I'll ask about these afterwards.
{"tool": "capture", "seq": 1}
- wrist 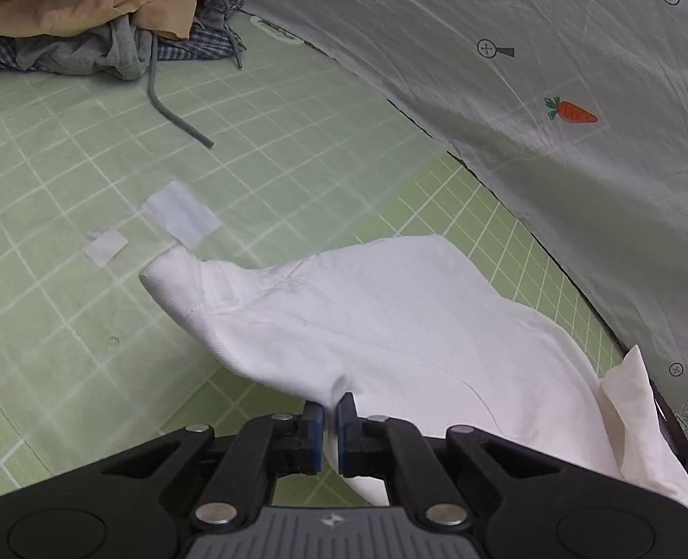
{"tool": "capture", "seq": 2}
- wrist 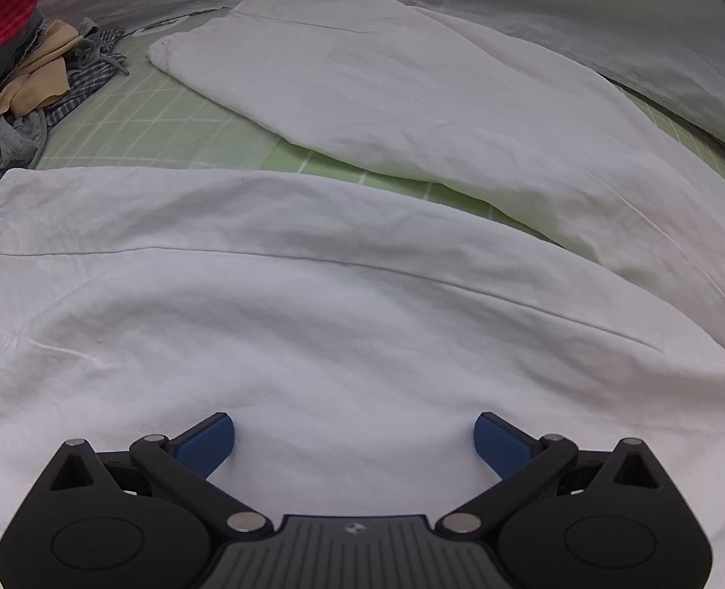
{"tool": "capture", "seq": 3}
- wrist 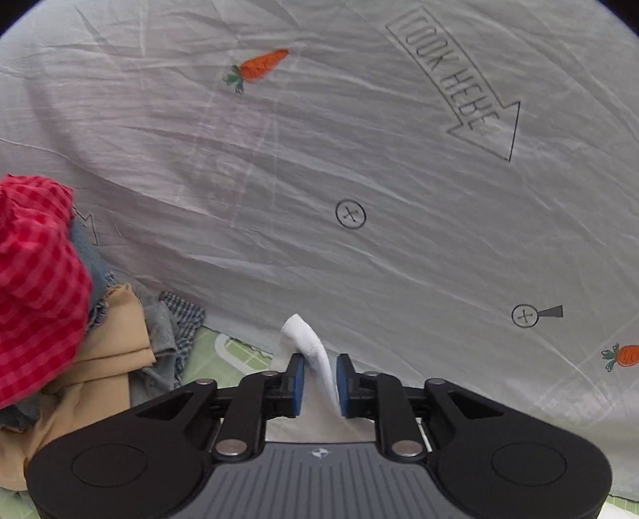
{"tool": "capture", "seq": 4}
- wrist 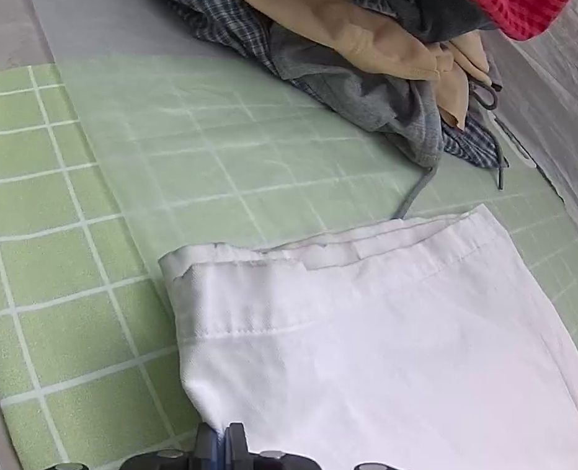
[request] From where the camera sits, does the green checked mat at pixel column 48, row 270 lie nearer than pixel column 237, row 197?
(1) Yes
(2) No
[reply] (1) Yes
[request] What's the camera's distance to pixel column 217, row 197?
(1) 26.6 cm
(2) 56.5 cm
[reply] (1) 26.6 cm
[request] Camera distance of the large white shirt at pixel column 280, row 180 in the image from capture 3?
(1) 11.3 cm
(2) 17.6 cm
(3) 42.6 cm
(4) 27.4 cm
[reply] (4) 27.4 cm
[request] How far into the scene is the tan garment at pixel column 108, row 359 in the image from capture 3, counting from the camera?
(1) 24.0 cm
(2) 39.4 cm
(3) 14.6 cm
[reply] (1) 24.0 cm
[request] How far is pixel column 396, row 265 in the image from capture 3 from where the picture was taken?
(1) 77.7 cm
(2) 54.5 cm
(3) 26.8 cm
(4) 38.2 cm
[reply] (3) 26.8 cm
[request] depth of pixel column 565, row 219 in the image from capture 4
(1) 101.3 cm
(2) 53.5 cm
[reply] (2) 53.5 cm
